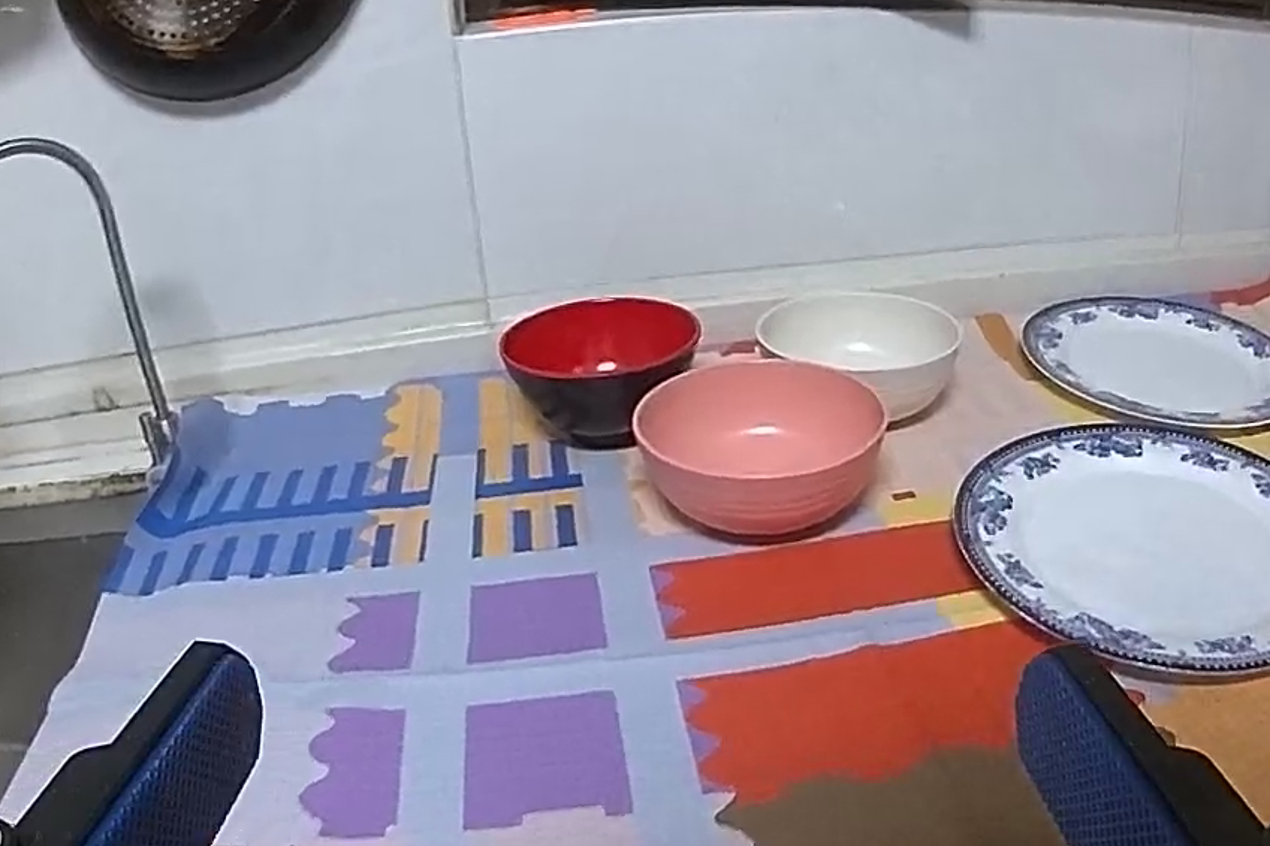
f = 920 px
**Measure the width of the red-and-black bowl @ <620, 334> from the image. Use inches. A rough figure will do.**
about 4 in

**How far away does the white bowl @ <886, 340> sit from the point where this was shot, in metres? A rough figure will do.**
about 0.59 m

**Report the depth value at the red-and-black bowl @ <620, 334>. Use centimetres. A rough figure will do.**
about 59 cm

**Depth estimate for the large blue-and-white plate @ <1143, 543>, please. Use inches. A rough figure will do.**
about 16 in

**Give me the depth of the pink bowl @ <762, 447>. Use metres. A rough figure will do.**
about 0.50 m

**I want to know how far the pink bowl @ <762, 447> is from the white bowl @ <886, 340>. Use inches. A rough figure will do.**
about 6 in

